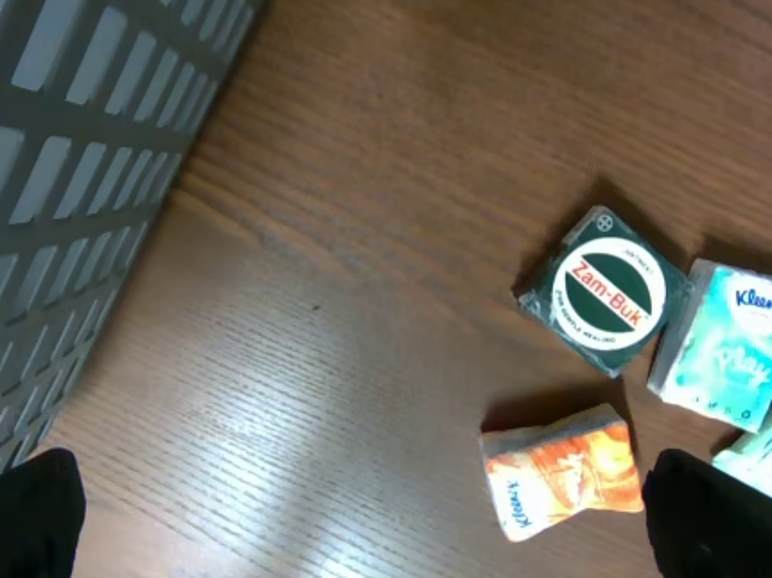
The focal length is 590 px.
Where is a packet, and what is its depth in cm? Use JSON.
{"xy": [559, 465], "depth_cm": 28.9}
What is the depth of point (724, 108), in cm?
30.0
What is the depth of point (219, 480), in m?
0.339
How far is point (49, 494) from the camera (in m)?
0.089
